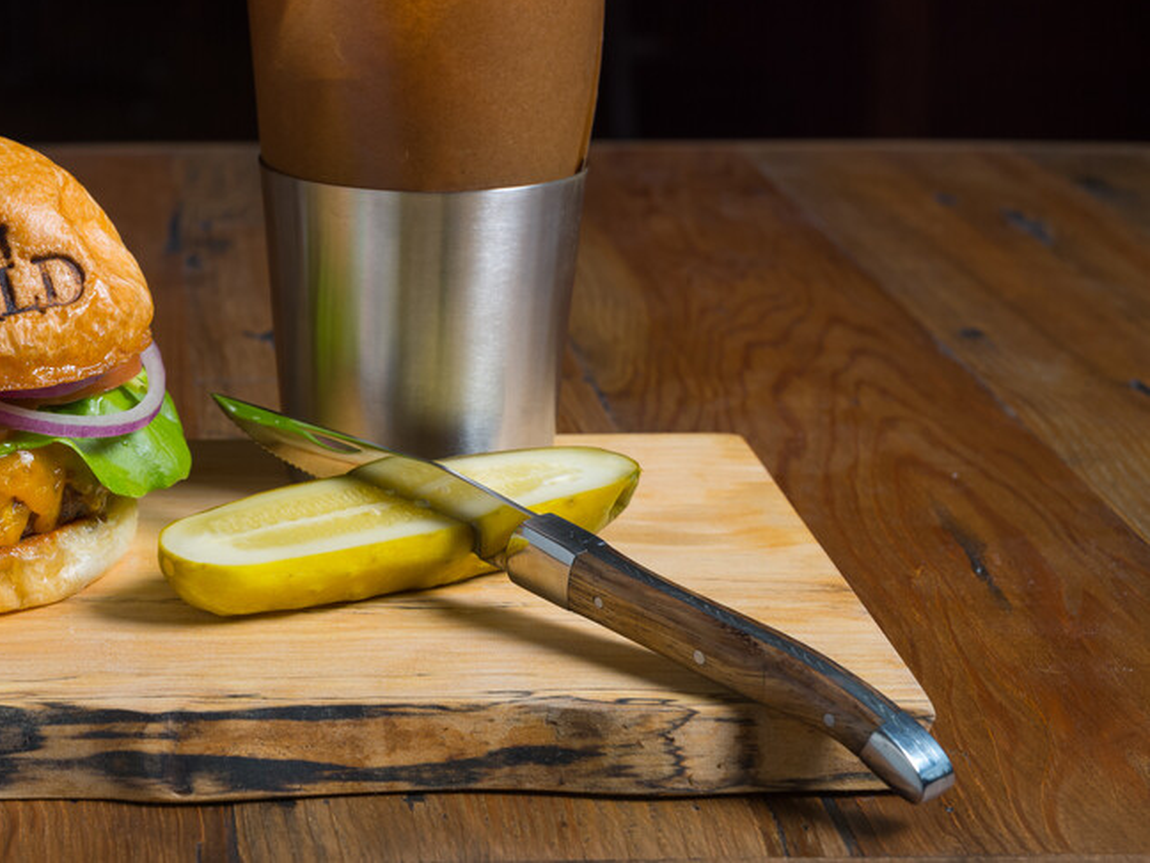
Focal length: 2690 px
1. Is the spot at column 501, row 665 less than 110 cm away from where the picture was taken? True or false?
true
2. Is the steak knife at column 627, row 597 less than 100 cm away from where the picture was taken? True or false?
true
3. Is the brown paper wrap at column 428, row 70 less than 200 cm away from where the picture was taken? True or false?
true
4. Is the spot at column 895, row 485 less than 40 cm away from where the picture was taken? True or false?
false
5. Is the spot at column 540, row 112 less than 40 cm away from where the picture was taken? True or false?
false
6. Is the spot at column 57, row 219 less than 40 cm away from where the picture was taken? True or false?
false
